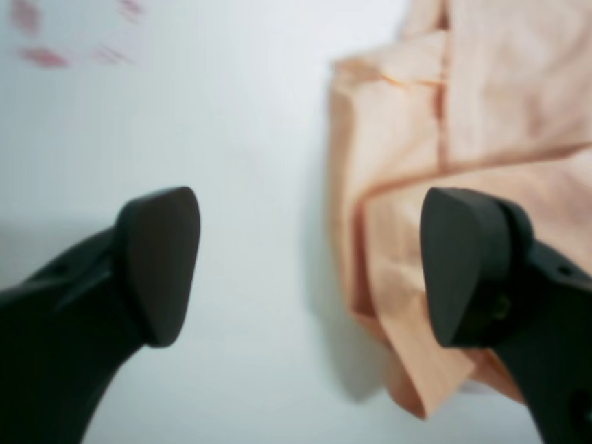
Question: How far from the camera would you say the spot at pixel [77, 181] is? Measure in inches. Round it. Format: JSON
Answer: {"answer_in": 9}

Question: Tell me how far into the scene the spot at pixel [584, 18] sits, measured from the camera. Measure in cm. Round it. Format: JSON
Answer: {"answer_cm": 22}

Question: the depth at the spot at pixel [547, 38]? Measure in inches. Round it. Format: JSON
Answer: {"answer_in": 9}

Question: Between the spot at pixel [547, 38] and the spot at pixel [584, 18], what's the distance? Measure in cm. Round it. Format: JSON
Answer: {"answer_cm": 3}

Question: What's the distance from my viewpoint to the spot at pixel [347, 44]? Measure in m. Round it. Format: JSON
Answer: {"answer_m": 0.23}

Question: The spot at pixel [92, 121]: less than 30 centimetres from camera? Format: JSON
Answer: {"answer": true}

